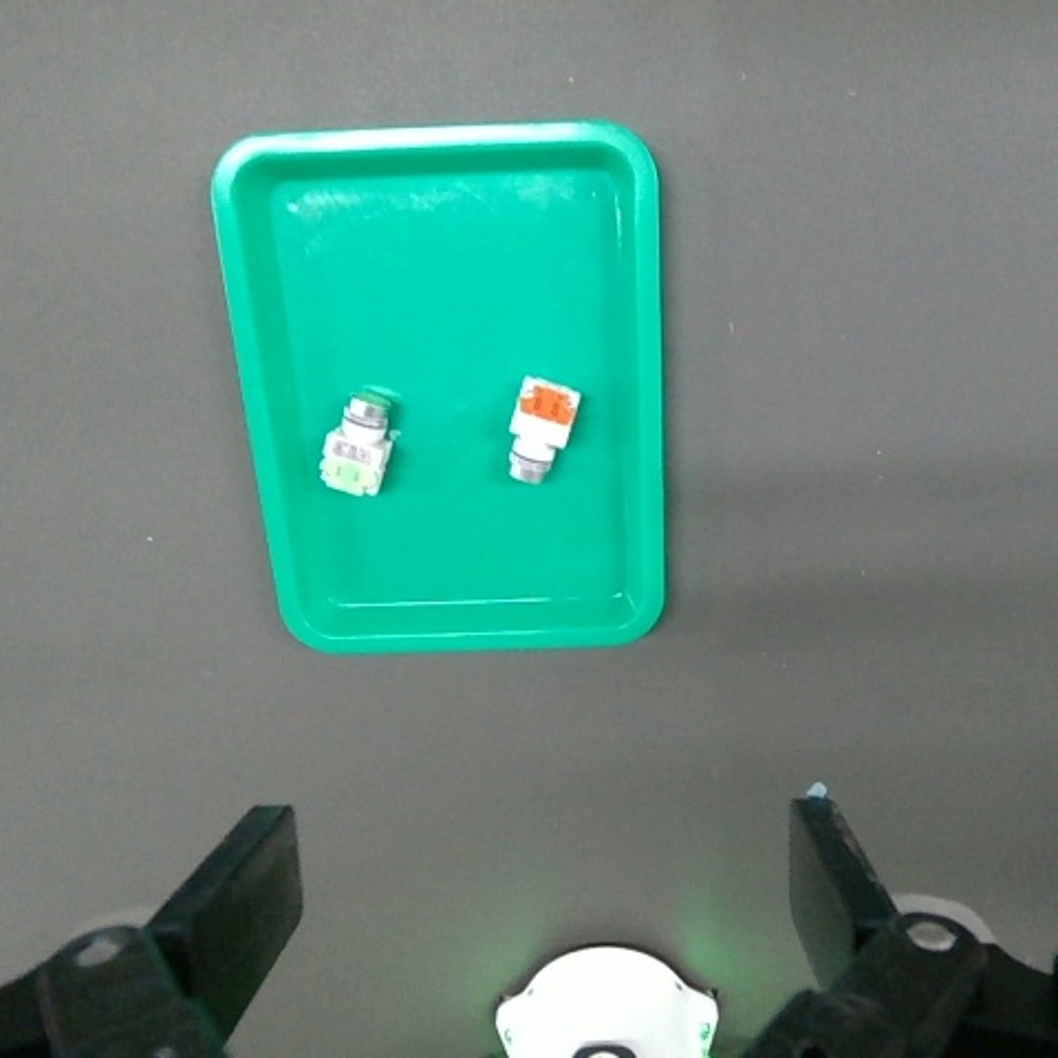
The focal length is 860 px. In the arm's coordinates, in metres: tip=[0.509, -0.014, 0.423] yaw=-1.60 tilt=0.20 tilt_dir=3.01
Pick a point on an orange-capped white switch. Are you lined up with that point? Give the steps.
Orange-capped white switch: at (543, 428)
Where the gripper would land: (599, 449)
Gap right in the picture ≈ -0.035 m
Gap up in the picture ≈ 0.018 m
Picture right, in the arm's axes = (cos(yaw), sin(yaw)) = (cos(-1.60), sin(-1.60)) = (-0.029, -1.000)
Picture up, in the arm's axes = (-sin(yaw), cos(yaw)) = (1.000, -0.029)
Move = gap right · picture right + gap up · picture up = -0.035 · (-0.029, -1.000) + 0.018 · (1.000, -0.029) = (0.019, 0.034) m
Goal = tip + move = (0.509, -0.014) + (0.019, 0.034) = (0.528, 0.020) m
Length of the move = √(0.019² + 0.034²) = 0.039 m
Lined up (within 0.02 m)? 0.039 ≥ 0.02, so no
